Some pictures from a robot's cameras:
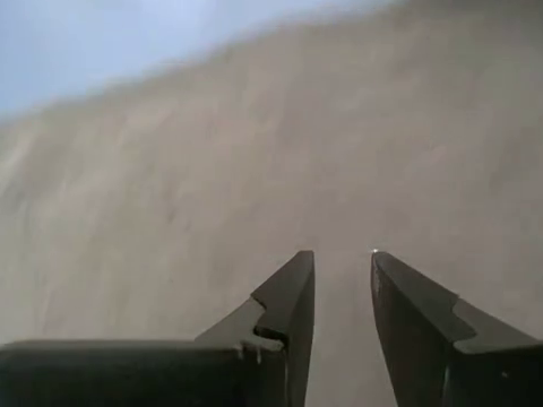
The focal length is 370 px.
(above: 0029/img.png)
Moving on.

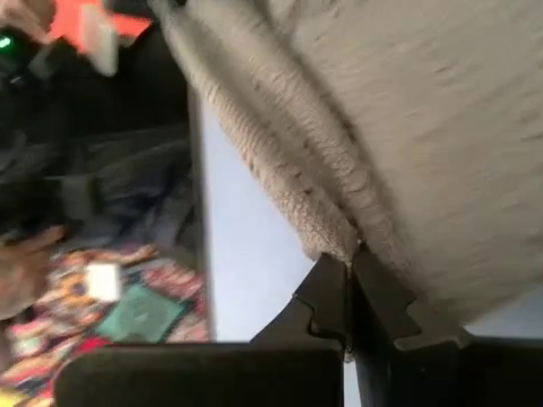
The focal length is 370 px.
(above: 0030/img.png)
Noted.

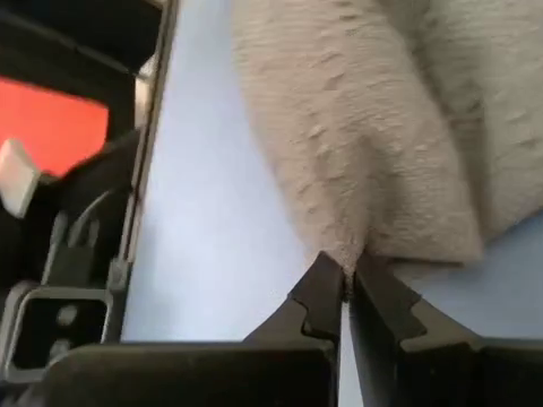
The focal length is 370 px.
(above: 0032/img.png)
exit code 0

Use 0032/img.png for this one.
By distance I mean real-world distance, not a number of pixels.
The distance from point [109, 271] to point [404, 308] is 206 millimetres.
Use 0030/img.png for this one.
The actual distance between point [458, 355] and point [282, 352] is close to 22 millimetres.
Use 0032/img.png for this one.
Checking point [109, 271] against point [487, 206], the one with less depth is point [487, 206].
